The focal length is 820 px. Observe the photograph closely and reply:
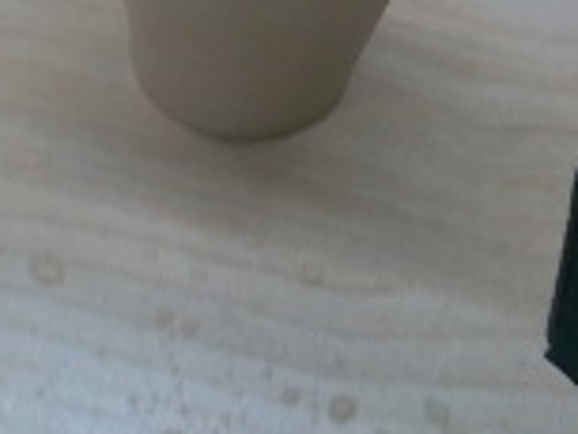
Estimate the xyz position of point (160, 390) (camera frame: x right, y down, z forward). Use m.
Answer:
(-0.026, 0.034, 0.162)

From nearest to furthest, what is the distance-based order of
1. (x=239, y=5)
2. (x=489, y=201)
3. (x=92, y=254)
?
(x=239, y=5)
(x=92, y=254)
(x=489, y=201)

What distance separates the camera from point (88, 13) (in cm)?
20.6

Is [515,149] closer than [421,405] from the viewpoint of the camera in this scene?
No

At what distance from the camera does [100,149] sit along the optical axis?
186 millimetres

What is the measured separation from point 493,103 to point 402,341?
0.069 meters

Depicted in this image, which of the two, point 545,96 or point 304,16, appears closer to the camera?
point 304,16

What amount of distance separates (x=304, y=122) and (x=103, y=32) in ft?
0.187

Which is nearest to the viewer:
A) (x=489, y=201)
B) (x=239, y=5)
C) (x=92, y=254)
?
(x=239, y=5)

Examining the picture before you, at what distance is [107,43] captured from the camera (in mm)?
202

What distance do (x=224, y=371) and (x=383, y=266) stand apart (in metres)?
0.042

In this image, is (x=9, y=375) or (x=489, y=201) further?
(x=489, y=201)

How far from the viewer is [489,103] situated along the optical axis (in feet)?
0.691

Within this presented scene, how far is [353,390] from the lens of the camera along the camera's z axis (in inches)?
6.67

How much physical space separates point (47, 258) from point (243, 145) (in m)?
0.053

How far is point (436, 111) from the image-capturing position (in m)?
0.207

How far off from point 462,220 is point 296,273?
1.60 inches

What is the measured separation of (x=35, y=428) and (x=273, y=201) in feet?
0.231

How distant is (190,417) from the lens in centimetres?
16.1

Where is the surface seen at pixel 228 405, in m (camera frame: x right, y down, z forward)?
(-0.012, 0.037, 0.163)

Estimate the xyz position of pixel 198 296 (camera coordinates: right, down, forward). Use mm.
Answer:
(-19, 17, 173)

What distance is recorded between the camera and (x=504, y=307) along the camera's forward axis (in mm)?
184

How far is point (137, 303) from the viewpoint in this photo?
0.170m
